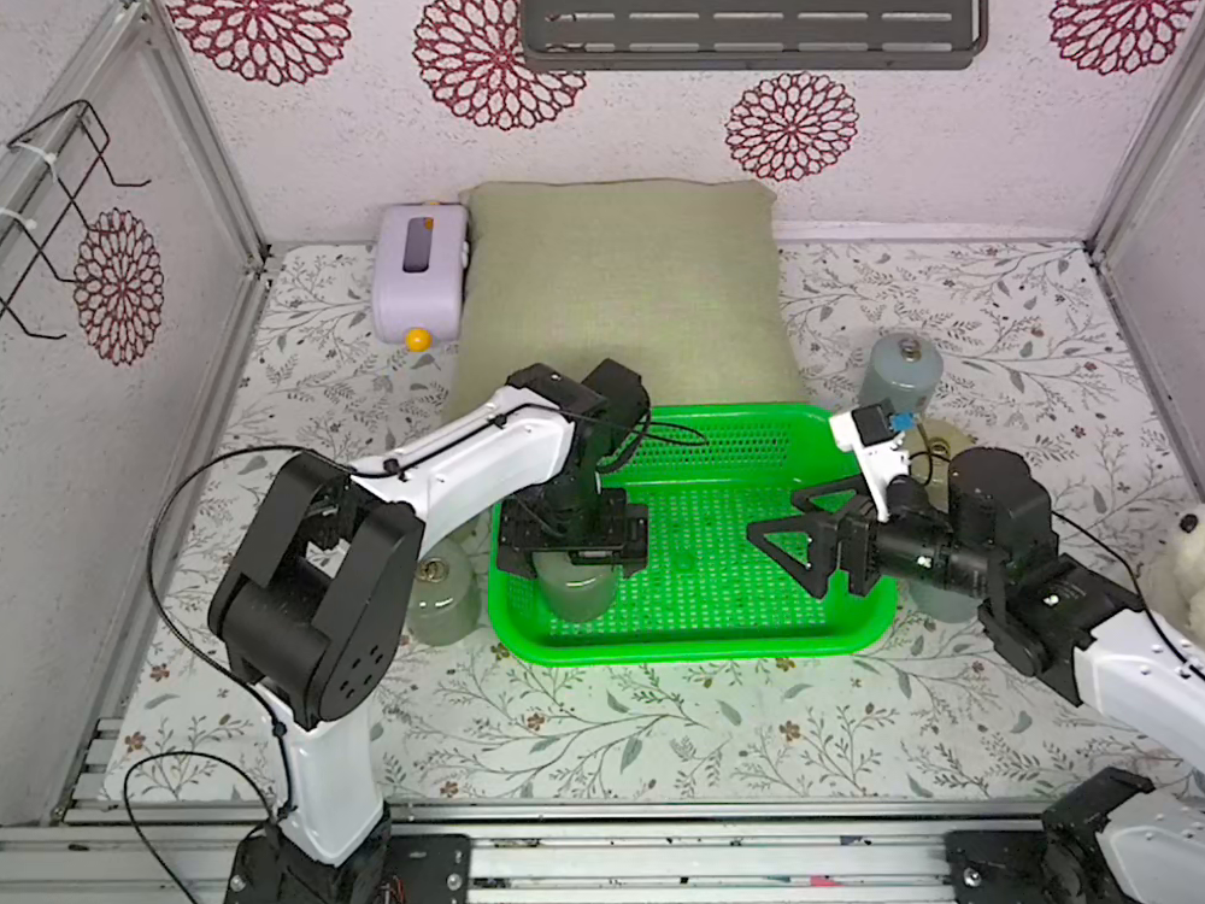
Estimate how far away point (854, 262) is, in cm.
123.2
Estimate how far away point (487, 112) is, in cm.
112.8
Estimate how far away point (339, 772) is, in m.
0.59
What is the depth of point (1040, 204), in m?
1.25
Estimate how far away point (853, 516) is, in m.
0.69
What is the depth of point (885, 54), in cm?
95.6
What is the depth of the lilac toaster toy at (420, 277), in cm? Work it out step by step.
Endpoints: (371, 277), (468, 277)
Physical size ≈ 11.6 cm
Size in the image = 468 − 371 = 97 px
Focal length ≈ 900 px
Distance = focal length × physical size / size in the image = 900 × 11.6 / 97 = 107.6 cm
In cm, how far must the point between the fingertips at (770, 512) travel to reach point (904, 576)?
12.7
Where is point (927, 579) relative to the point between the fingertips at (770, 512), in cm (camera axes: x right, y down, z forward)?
10.8, 3.3, -9.0
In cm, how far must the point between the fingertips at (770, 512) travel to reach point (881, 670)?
23.0
